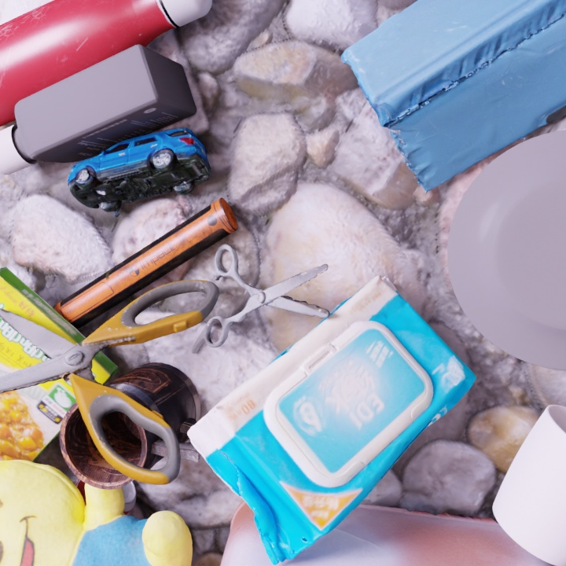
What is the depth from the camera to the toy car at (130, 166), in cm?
60.3
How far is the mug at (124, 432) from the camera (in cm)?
59.2
